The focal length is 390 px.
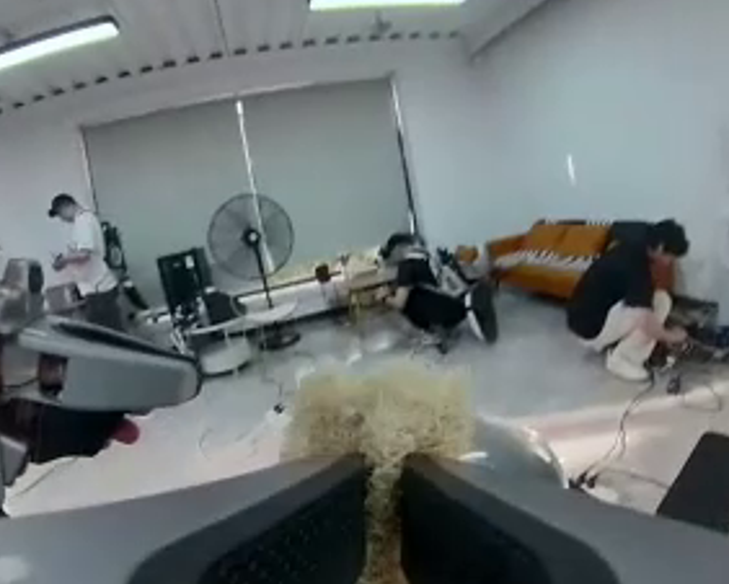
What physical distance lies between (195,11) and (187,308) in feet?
7.296

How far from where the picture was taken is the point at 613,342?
5.922 feet

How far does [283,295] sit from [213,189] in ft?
4.015

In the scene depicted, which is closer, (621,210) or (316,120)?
(621,210)

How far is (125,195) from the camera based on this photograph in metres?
3.394

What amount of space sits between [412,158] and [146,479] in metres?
3.391

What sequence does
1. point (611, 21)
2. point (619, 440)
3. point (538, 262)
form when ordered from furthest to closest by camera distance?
point (538, 262)
point (611, 21)
point (619, 440)

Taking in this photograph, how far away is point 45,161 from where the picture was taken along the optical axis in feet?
10.128

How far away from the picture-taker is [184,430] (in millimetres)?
2187

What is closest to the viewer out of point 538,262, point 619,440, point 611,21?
point 619,440

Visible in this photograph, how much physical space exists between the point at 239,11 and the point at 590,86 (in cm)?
271.5

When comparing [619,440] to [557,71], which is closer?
[619,440]

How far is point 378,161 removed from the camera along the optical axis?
376.8cm

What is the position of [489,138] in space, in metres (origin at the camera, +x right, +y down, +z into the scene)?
(1.321, -1.624, 3.781)

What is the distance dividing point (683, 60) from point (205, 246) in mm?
4076

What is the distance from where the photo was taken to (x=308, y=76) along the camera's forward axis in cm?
338.9

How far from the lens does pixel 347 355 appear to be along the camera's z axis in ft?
9.532

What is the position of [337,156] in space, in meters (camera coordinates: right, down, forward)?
(-0.278, -1.336, 3.685)

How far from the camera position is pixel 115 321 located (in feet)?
9.849

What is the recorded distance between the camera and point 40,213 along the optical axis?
3.165 metres

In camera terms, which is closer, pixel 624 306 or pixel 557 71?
pixel 624 306

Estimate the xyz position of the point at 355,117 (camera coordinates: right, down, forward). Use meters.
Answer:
(-0.104, -1.736, 3.640)

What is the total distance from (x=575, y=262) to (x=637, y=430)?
161.2cm
